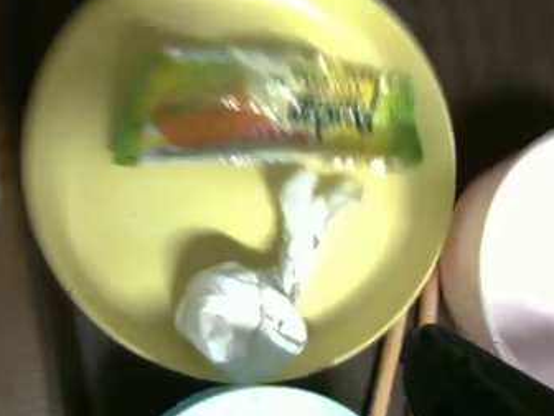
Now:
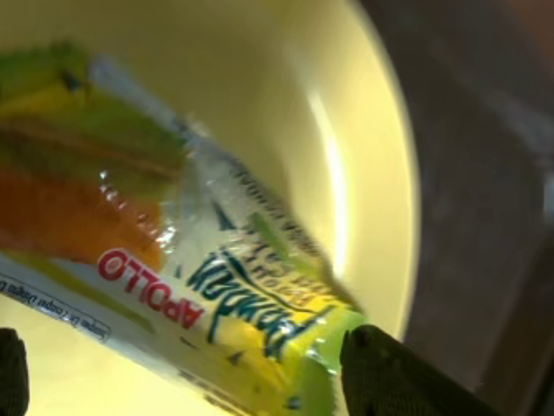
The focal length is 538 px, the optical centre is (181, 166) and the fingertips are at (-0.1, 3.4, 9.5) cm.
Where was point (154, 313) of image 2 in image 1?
[283, 144]
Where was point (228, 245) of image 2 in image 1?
[292, 90]
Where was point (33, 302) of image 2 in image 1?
[227, 161]
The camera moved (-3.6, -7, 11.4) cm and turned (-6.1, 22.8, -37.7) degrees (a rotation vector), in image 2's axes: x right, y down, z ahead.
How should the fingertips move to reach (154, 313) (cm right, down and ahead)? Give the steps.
In image 1: (283, 144)
Lens distortion: small
Corrected for the turn = (283, 144) rotated by (6.1, -22.8, 37.7) degrees = (92, 88)
Shift in y = 88 - 313 = -225 px
Pixels from centre = 88 - 166 = -78 px
Depth = (focal length * move down - pixels from centre * move ahead) / shift = (538 * (-7) - (-78) * 11.4) / (-225) = (-3766 - (-889.2)) / (-225) = -2876.8 / (-225) = 12.8 cm
Right of the camera = (x - centre x) * depth / focal length = (154 - 181) * 12.8 / 538 = -0.6 cm
Down from the camera = (y - centre y) * depth / focal length = (313 - 166) * 12.8 / 538 = 3.5 cm
Offset = (right, down, depth) - fingertips = (-0.6, 3.5, 12.8) - (-0.1, 3.4, 9.5) = (-0.5, 0.1, 3.3) cm
Between the fingers? no
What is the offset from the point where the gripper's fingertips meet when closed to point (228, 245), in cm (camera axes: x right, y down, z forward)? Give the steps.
In image 1: (292, 90)
Lens distortion: small
Corrected for the turn = (292, 90) rotated by (6.1, -22.8, 37.7) degrees = (132, 52)
Shift in y = 52 - 245 = -193 px
Pixels from centre = 52 - 166 = -114 px
Depth = (focal length * move down - pixels from centre * move ahead) / shift = (538 * (-7) - (-114) * 11.4) / (-193) = (-3766 - (-1299.6)) / (-193) = -2466.4 / (-193) = 12.8 cm
Right of the camera = (x - centre x) * depth / focal length = (228 - 181) * 12.8 / 538 = 1.1 cm
Down from the camera = (y - centre y) * depth / focal length = (245 - 166) * 12.8 / 538 = 1.9 cm
Offset = (right, down, depth) - fingertips = (1.1, 1.9, 12.8) - (-0.1, 3.4, 9.5) = (1.2, -1.5, 3.3) cm
Between the fingers? no
